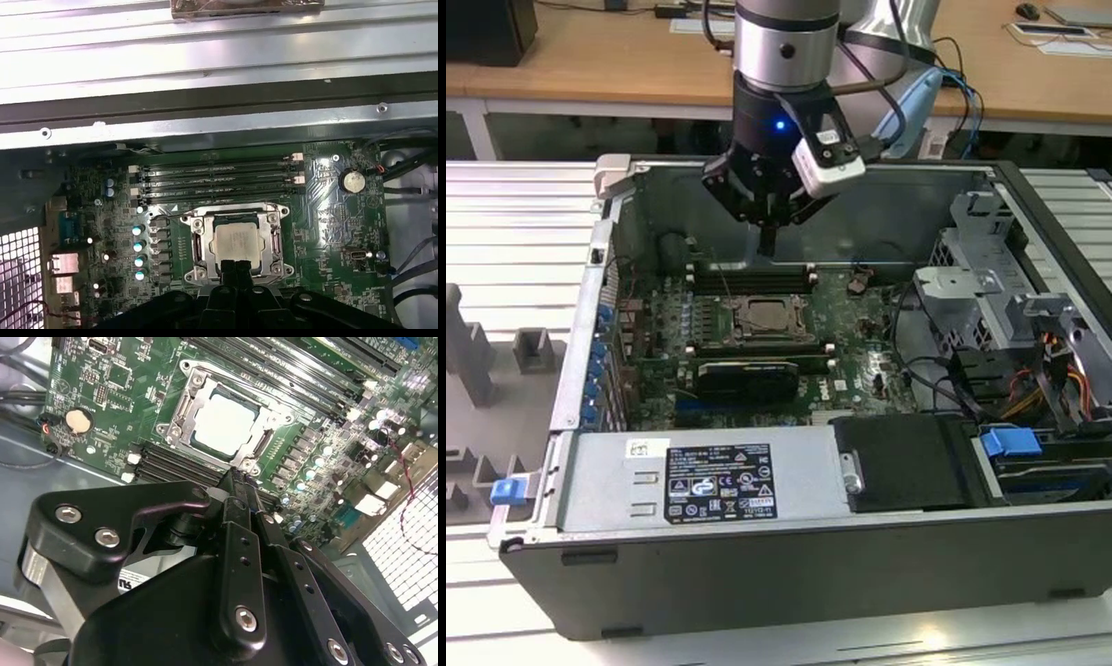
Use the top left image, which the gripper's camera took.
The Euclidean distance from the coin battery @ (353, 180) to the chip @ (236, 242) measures 12.2 cm.
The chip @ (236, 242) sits 24.8 cm from the camera.
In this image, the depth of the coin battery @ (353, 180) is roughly 25.0 cm.
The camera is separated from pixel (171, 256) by 25.5 cm.
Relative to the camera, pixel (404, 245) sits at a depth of 26.6 cm.
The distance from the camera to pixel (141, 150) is 24.3 cm.
